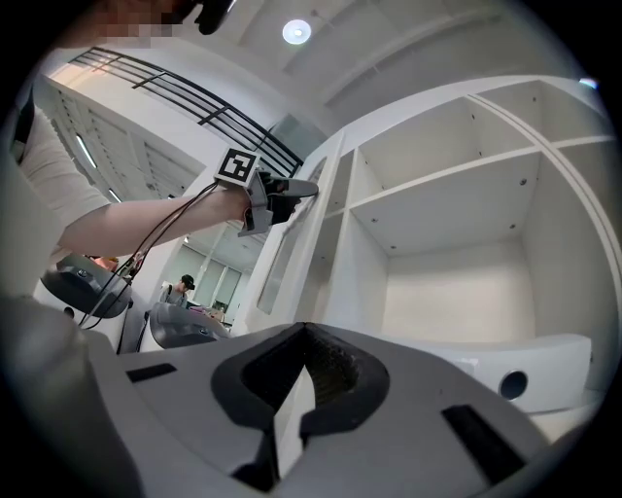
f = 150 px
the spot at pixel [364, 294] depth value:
30.8 centimeters
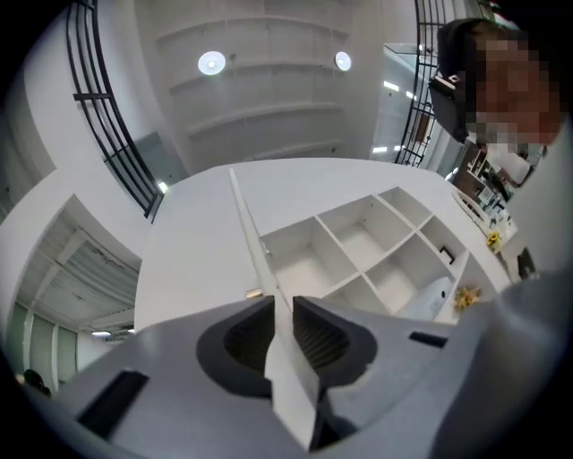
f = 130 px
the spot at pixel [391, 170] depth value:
142.5 centimeters
